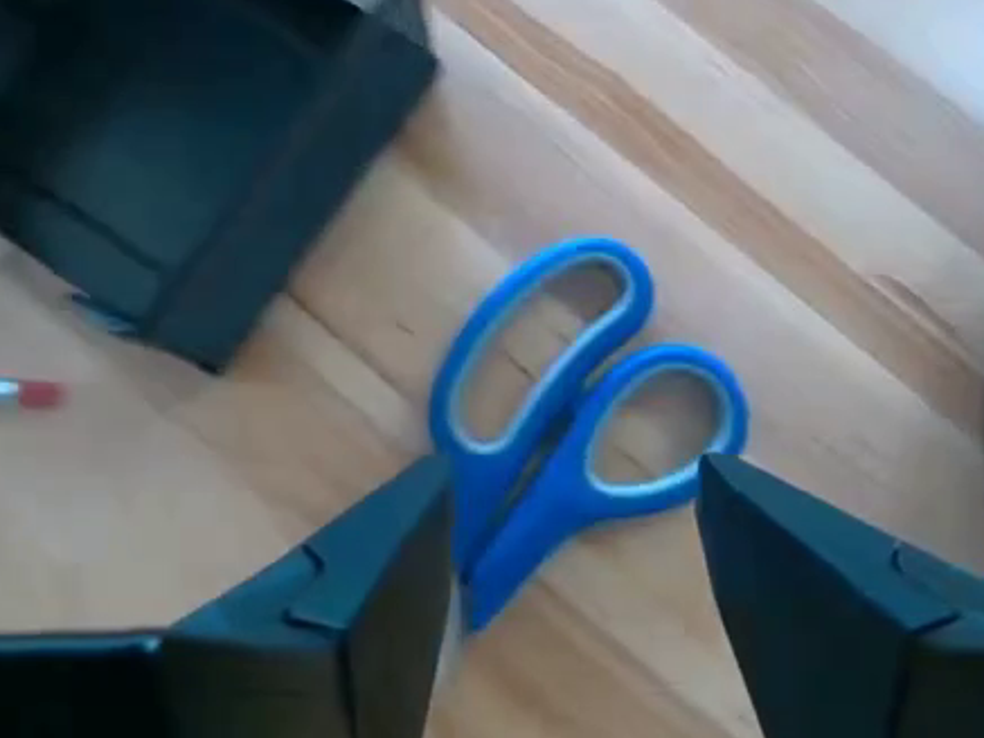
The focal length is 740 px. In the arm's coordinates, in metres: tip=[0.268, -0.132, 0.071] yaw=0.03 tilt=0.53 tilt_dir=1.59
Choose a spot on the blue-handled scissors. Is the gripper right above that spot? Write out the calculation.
Blue-handled scissors: pixel (566, 500)
Where the gripper would land: (559, 479)
Error right in the picture ≈ 0.002 m
Error up in the picture ≈ -0.005 m
Picture right, in the arm's axes = (cos(yaw), sin(yaw)) = (cos(0.03), sin(0.03)) = (1.000, 0.030)
Picture up, in the arm's axes = (-sin(yaw), cos(yaw)) = (-0.030, 1.000)
Move = error right × picture right + error up × picture up = 0.002 × (1.000, 0.030) + (-0.005) × (-0.030, 1.000) = (0.002, -0.005) m
Goal = tip + move = (0.268, -0.132) + (0.002, -0.005) = (0.270, -0.137) m
Length of the move = √(0.002² + (-0.005)²) = 0.005 m
Lined up (within 0.02 m)? 0.005 < 0.02, so yes
